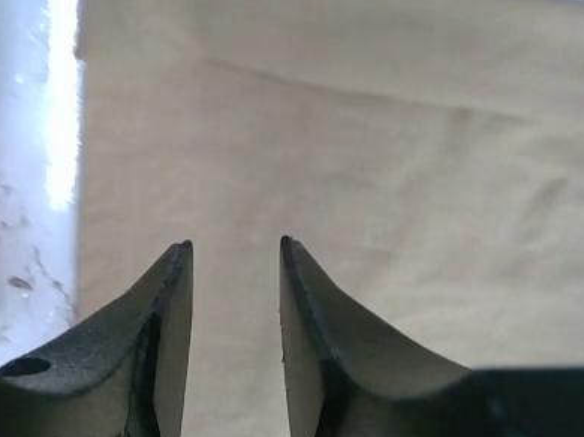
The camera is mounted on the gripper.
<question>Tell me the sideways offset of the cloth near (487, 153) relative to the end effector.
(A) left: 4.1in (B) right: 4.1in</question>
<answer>(B) right: 4.1in</answer>
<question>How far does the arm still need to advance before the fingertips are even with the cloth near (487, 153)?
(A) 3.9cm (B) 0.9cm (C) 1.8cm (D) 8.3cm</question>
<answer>(D) 8.3cm</answer>
